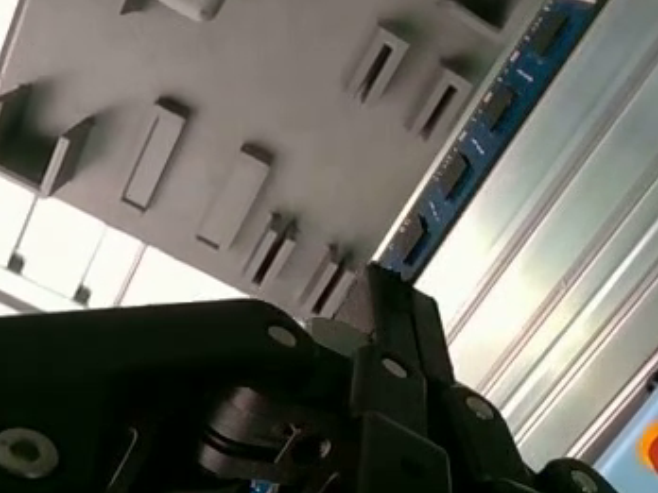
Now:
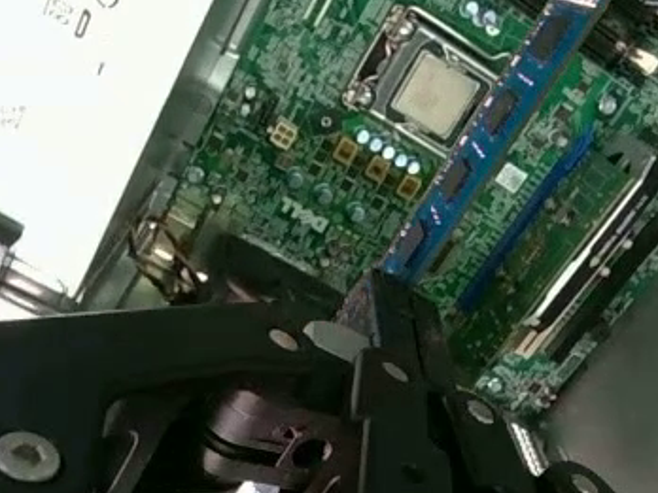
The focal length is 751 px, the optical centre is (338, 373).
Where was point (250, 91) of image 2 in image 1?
out of view
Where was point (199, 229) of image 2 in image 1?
out of view
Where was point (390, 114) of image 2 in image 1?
out of view
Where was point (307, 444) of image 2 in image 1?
moved
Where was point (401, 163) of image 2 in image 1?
out of view
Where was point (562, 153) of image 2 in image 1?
out of view
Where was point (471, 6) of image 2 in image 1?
out of view
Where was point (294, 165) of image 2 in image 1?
out of view
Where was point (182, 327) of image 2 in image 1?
on the gripper
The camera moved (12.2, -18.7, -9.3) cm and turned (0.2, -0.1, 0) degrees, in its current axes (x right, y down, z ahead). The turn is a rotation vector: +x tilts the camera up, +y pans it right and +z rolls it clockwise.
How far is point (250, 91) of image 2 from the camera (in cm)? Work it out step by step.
Match in image 1: out of view, so can't triangulate
Depth by eye ≈ 35.1 cm
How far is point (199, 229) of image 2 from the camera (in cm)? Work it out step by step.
Match in image 1: out of view, so can't triangulate
Depth by eye ≈ 36.4 cm
